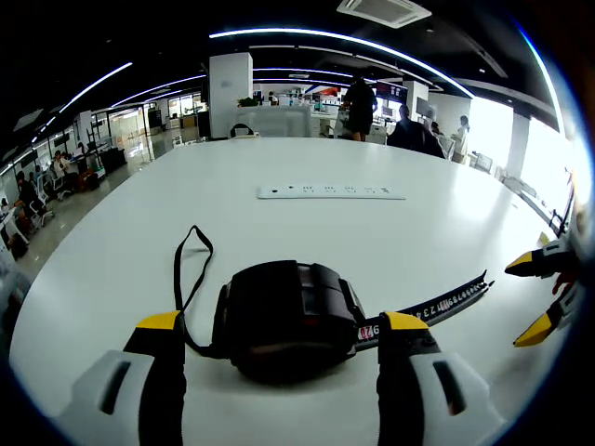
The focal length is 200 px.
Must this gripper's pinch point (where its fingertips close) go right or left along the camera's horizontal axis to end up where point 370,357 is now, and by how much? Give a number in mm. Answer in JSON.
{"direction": "right", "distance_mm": 62}

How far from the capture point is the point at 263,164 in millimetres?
483

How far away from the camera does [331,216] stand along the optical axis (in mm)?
290

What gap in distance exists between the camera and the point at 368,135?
279.2 cm

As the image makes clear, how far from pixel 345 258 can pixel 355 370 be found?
12.7cm

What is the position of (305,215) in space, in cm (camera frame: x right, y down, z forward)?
(2.3, -1.3, 29.1)

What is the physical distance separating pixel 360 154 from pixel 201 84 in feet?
20.059

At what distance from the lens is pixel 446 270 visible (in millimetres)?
191

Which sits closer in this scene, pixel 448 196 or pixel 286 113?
pixel 448 196

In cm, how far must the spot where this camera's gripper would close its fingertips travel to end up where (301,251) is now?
11.4

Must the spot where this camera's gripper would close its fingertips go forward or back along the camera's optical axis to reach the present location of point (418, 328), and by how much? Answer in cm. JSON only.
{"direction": "back", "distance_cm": 4.5}

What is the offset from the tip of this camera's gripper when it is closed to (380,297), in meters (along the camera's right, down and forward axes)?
(0.087, 0.015, 0.055)

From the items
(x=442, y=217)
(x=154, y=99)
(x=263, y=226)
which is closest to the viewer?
(x=263, y=226)

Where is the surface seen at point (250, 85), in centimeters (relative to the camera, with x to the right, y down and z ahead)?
(-102.2, -363.3, 411.6)

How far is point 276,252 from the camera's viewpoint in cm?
22.4

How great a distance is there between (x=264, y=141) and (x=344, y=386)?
796 millimetres

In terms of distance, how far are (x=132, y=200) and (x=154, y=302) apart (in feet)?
1.024

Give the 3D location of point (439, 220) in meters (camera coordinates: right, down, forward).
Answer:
(0.282, -0.006, 0.290)

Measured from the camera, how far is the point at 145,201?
32.6 cm

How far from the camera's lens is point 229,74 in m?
3.786

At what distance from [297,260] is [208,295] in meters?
0.102

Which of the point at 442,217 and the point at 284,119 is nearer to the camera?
the point at 442,217

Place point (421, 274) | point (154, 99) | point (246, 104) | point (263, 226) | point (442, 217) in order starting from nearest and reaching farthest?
point (421, 274)
point (263, 226)
point (442, 217)
point (246, 104)
point (154, 99)

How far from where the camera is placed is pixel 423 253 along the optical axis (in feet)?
0.726

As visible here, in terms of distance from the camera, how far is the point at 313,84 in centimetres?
506.9

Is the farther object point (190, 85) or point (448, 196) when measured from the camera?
point (190, 85)

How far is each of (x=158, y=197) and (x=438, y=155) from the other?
1.589 metres
